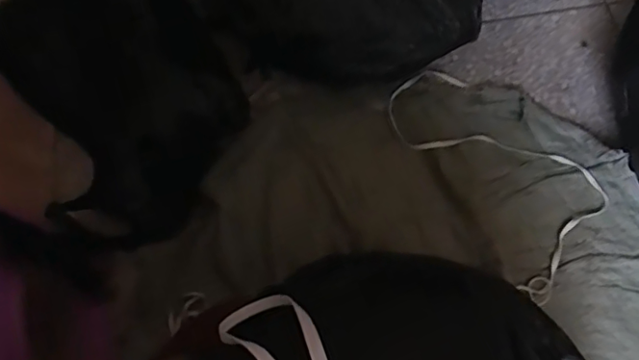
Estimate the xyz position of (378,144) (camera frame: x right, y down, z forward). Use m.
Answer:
(0.094, -0.056, 0.867)

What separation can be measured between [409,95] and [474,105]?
0.113 metres

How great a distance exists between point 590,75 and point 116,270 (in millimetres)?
856

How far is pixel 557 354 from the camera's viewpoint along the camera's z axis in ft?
1.806

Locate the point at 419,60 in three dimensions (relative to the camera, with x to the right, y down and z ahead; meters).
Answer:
(0.160, -0.192, 0.879)

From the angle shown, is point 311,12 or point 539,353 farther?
point 311,12

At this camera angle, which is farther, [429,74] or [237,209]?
[429,74]

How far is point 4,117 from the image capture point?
106.9cm

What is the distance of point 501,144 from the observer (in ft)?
2.940

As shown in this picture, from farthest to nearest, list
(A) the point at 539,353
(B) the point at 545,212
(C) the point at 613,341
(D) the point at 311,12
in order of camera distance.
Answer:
1. (D) the point at 311,12
2. (B) the point at 545,212
3. (C) the point at 613,341
4. (A) the point at 539,353

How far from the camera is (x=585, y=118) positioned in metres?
0.920

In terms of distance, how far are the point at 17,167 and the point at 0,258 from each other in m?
0.552

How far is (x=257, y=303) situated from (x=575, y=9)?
929 mm

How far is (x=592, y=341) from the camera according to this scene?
747 mm

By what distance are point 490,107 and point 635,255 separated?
0.319m

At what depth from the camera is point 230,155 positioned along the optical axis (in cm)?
87.3

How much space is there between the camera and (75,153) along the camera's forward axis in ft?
3.288

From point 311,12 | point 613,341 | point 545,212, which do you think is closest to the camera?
point 613,341

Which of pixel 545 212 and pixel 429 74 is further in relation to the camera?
pixel 429 74

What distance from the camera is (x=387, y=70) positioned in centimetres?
89.2

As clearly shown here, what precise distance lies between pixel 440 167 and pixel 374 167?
107mm

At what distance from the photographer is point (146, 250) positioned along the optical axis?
85.3 cm

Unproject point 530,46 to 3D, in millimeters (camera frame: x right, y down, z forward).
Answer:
(389, -246, 1009)
